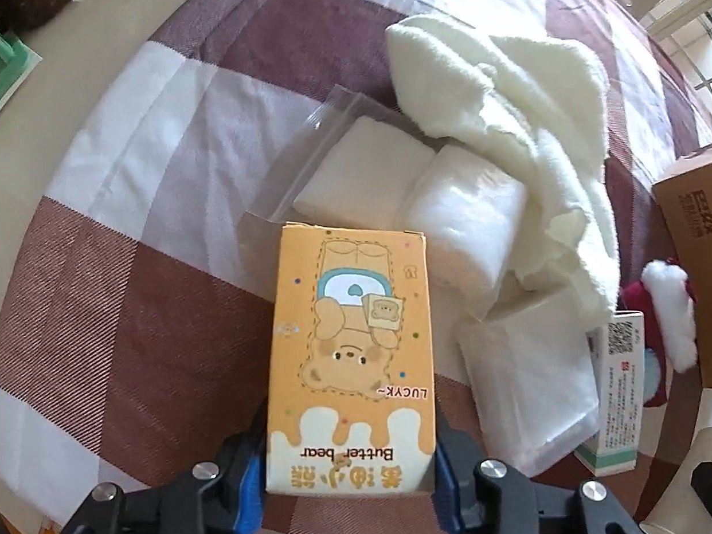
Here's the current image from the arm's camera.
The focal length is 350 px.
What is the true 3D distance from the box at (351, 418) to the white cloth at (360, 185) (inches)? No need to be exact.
4 inches
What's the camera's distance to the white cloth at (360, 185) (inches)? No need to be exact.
6 inches
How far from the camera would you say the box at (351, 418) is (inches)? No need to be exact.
3 inches
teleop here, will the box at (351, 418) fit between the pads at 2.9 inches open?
Yes
